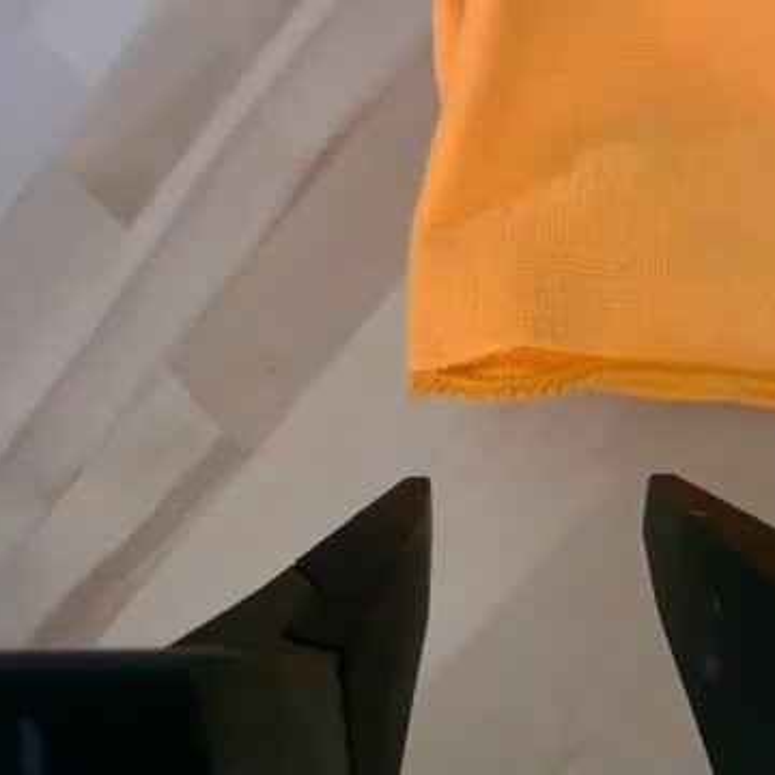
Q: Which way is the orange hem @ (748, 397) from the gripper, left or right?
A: Right
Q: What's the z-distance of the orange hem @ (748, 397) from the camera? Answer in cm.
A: 19.6 cm
